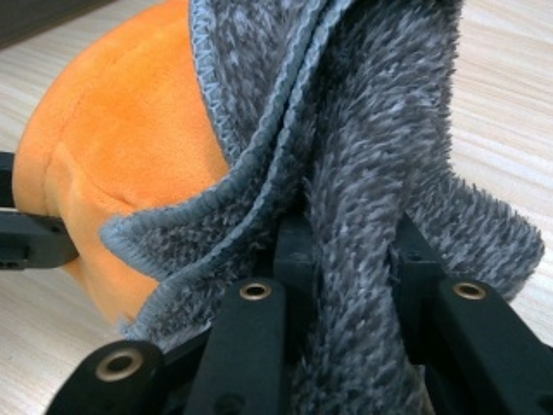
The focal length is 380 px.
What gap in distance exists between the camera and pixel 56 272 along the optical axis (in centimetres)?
19.6

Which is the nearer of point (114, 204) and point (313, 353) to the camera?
point (313, 353)

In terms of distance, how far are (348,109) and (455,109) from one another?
0.174 metres

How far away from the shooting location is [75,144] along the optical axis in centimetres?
10.2

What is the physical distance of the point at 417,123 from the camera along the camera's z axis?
0.262ft

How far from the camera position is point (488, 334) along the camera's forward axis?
56mm

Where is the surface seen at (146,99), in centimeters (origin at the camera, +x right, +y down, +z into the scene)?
(-3.4, -2.8, 10.1)

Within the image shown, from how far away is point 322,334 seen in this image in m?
0.074

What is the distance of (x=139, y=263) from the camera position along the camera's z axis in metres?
0.094

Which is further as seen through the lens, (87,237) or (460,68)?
(460,68)

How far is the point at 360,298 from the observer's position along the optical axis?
0.239 ft

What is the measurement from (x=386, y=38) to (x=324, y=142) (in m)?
0.027

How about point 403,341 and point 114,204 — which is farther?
point 114,204

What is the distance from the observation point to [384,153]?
7.9 centimetres

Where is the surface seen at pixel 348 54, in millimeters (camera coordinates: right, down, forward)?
(16, -34, 83)

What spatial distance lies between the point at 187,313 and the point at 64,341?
0.394 feet

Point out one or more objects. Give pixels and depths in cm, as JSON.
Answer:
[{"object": "stitched hem", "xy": [287, 130], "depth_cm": 8.1}]

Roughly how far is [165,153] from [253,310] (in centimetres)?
5.0
